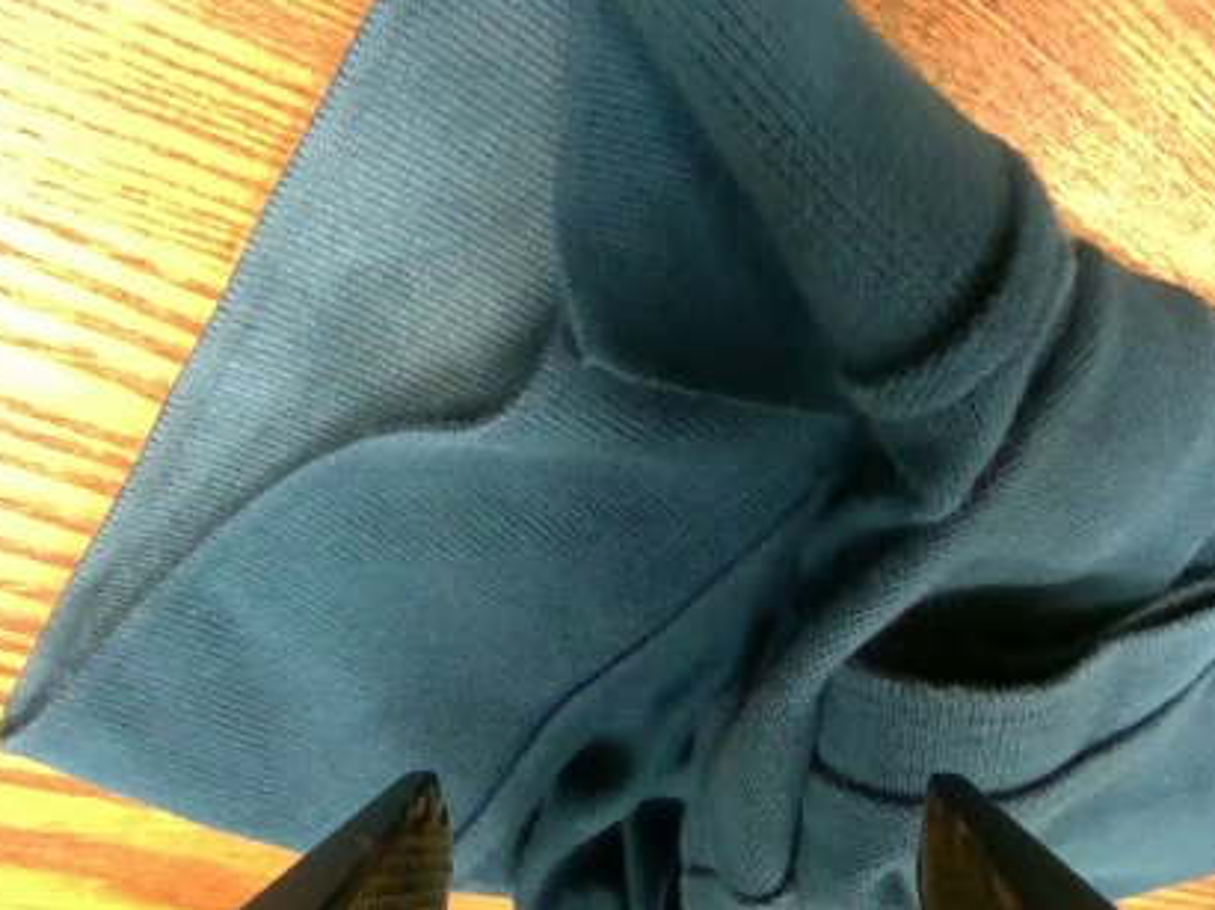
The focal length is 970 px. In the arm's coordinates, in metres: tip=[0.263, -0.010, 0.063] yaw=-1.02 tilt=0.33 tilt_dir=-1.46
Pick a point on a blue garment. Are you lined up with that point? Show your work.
Blue garment: pixel (706, 496)
Spot straight below the gripper: (554, 448)
Offset right in the picture ≈ 0.025 m
Offset up in the picture ≈ -0.012 m
Picture right, in the arm's axes = (cos(yaw), sin(yaw)) = (cos(-1.02), sin(-1.02)) = (0.523, -0.852)
Picture up, in the arm's axes = (-sin(yaw), cos(yaw)) = (0.852, 0.523)
Move = offset right × picture right + offset up × picture up = 0.025 × (0.523, -0.852) + (-0.012) × (0.852, 0.523) = (0.003, -0.028) m
Goal = tip + move = (0.263, -0.010) + (0.003, -0.028) = (0.266, -0.038) m
Distance to move = √(0.003² + (-0.028)²) = 0.028 m
Lined up (within 0.02 m)? 0.028 ≥ 0.02, so no
